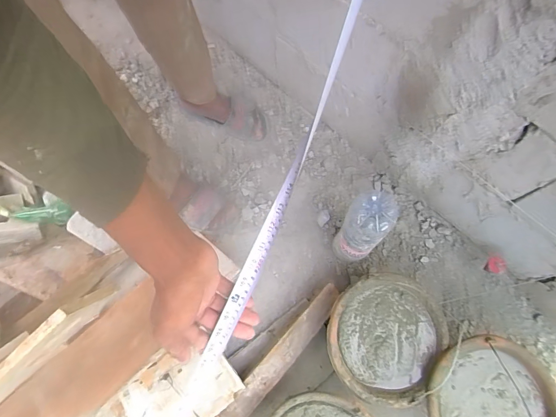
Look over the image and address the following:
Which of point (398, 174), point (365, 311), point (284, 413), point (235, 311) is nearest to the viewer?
point (235, 311)

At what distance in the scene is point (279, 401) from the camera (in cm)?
85.9

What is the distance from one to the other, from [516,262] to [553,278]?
7.8cm

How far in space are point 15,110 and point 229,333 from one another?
1.067 ft

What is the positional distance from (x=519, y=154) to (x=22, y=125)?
2.486 feet

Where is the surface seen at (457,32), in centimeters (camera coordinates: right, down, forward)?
(27.3, -26.7, 54.6)

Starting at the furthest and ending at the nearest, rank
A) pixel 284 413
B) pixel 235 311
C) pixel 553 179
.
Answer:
1. pixel 284 413
2. pixel 553 179
3. pixel 235 311

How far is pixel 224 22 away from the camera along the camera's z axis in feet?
3.430

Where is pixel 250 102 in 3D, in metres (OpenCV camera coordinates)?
(-0.083, -0.326, 1.104)

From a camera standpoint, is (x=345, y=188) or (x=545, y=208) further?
(x=345, y=188)

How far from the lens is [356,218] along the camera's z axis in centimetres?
68.8

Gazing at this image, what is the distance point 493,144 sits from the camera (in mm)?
668

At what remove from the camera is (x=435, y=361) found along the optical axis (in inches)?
29.67

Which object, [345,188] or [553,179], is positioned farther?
[345,188]

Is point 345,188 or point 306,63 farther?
point 345,188

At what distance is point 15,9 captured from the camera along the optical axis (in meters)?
0.250

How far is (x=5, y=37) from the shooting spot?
243 millimetres

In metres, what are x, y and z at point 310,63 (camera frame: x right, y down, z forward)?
(0.079, -0.347, 0.861)

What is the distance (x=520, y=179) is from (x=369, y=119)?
0.336 metres

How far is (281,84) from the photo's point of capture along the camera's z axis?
1066 millimetres

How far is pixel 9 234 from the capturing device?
2.770 ft

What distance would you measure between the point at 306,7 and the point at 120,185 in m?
0.610

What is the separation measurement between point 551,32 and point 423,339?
60.1cm
